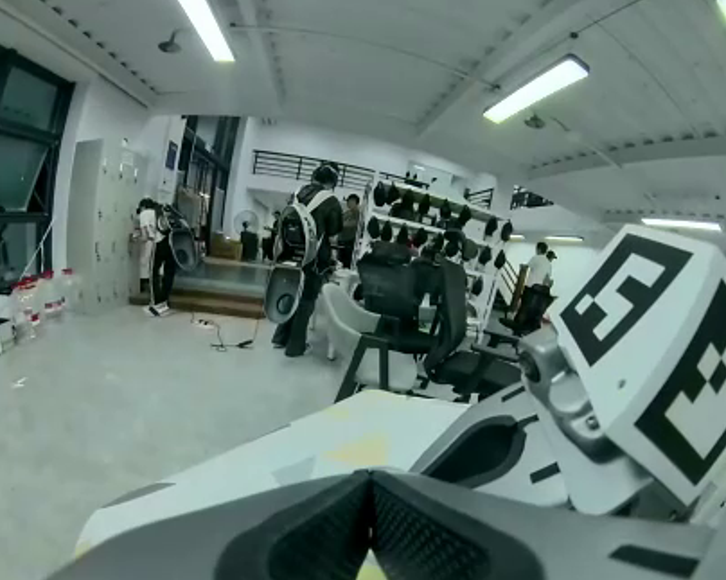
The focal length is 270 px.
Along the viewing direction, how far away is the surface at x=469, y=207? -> 3.37 meters
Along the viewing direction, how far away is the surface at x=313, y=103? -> 3.32 meters
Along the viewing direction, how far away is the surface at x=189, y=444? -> 1.04 meters
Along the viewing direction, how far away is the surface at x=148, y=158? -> 2.80 meters
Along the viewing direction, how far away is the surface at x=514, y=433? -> 0.13 meters
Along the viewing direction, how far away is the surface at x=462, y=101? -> 2.46 meters
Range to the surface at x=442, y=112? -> 2.78 meters
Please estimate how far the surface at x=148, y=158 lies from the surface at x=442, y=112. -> 3.53 meters
